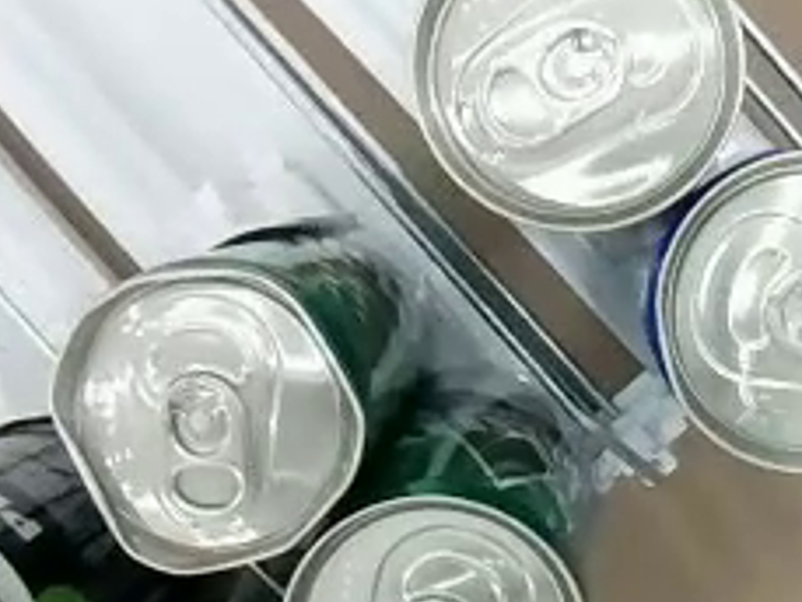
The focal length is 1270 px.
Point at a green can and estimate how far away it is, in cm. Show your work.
Position in the image: (225, 393)
Edges: (193, 259), (306, 542)
Size in the image = sqrt((306 - 193)^2 + (542 - 259)^2) = 305 px
Physical size ≈ 4.9 cm
Depth = focal length * physical size / size in the image = 1270 * 4.9 / 305 = 20.4 cm
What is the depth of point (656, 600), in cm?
35.5
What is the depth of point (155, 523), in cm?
20.1
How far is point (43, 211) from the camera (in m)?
0.324
